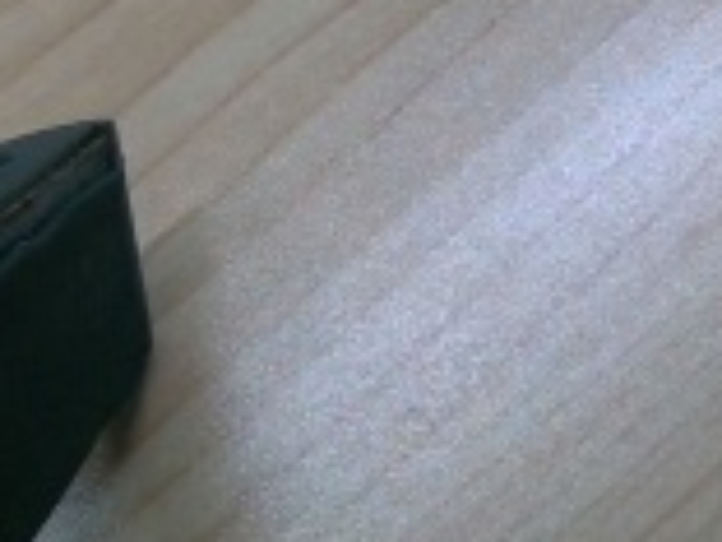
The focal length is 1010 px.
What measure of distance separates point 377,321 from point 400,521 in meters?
0.019

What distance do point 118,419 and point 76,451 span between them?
0.019 metres

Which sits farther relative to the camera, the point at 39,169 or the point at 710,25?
the point at 710,25

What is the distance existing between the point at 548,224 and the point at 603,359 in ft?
0.048

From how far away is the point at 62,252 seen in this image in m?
0.080

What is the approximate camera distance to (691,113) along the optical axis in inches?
3.94

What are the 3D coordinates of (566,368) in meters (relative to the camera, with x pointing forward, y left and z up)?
(0.095, -0.020, -0.009)

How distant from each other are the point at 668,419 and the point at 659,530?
0.010 metres

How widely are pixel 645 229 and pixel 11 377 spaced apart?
5.7cm

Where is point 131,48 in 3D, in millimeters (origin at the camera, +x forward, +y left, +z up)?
(114, 24, 24)

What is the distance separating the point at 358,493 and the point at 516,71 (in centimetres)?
4.5

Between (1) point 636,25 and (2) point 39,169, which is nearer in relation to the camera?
(2) point 39,169

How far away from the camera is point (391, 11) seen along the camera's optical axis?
0.110 m

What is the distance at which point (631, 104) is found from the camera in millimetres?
101

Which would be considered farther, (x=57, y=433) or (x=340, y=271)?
(x=340, y=271)

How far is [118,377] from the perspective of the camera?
96 mm

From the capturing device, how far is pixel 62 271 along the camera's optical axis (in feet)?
0.264

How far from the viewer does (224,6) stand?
4.46 inches

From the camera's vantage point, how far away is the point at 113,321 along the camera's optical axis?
0.285 ft

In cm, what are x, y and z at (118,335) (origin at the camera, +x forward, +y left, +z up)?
(9.0, 1.9, -0.5)

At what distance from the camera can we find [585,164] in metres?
0.100
